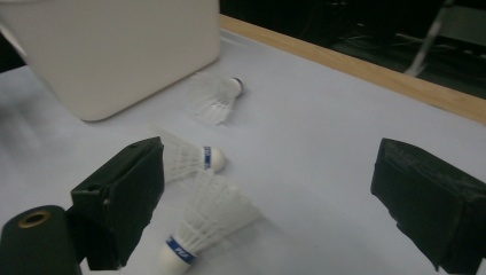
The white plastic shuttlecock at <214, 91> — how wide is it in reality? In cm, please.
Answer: 5.7
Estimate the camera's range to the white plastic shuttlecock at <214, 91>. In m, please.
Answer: 0.330
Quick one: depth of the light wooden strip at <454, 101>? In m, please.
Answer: 0.365
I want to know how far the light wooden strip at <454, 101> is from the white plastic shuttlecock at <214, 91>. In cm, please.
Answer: 35.1
